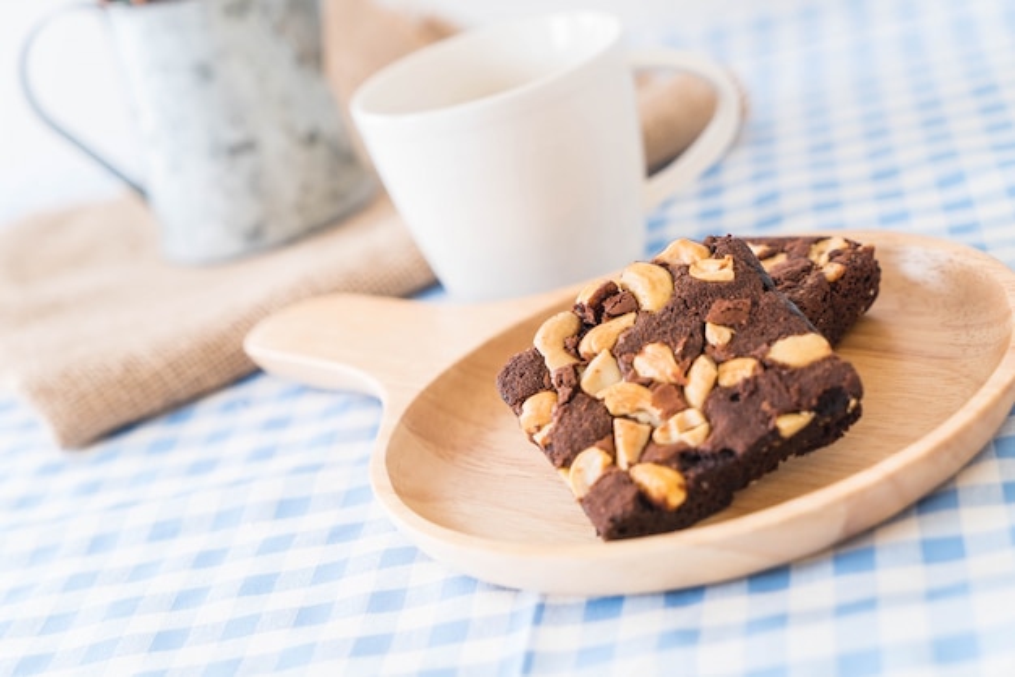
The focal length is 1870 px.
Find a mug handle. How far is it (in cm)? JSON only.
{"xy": [707, 135], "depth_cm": 57.4}
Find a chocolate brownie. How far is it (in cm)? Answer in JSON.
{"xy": [678, 389], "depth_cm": 43.3}
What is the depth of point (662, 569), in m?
0.410
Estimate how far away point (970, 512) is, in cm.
41.4
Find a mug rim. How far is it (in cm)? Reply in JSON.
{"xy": [469, 42], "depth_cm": 58.6}
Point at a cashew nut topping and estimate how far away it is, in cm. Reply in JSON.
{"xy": [800, 350], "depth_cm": 42.5}
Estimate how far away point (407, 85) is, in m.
0.573
